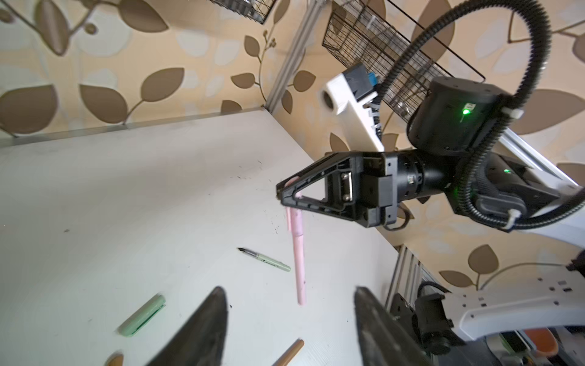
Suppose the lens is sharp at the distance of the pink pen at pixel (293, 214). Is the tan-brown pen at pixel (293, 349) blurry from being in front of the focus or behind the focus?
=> behind the focus
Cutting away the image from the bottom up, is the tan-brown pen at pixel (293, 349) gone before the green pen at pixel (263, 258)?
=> yes
